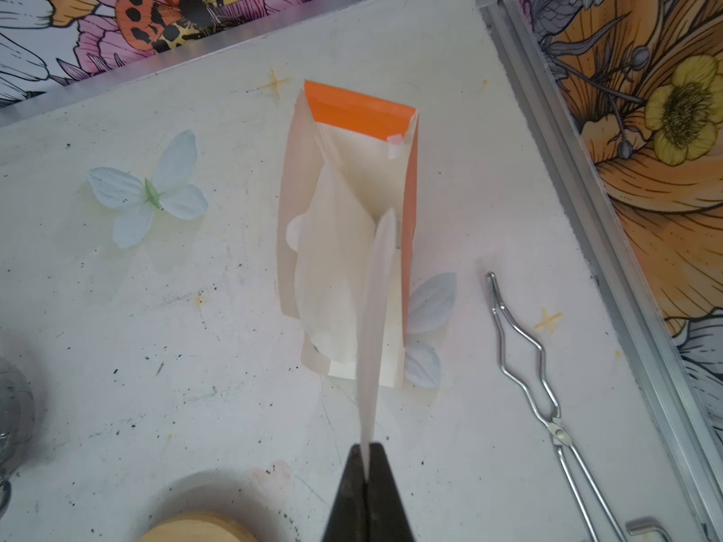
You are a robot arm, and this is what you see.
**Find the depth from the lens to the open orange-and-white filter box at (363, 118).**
~13.5 cm.

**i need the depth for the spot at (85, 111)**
~30.5 cm.

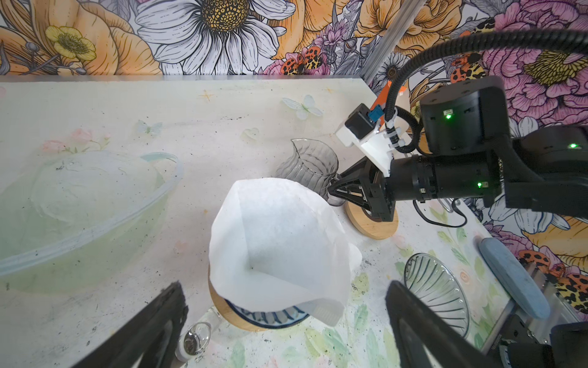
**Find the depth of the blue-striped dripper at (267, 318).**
~14.2 cm.

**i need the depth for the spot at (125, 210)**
~30.4 cm.

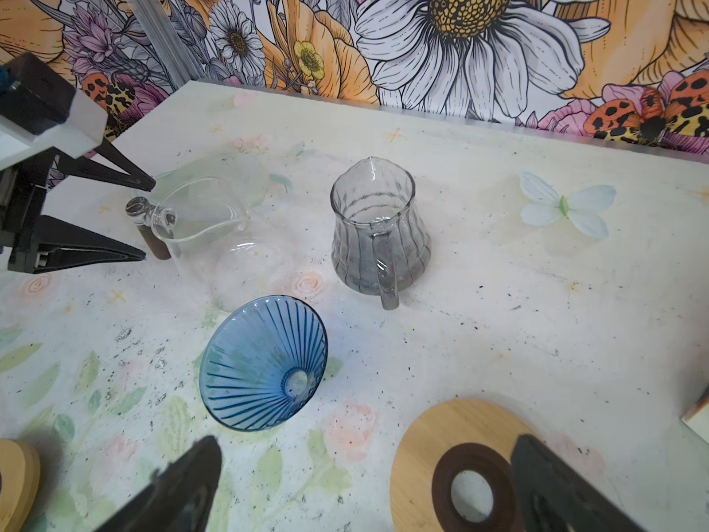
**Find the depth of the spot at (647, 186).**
~33.5 cm.

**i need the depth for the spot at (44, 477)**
~27.9 cm.

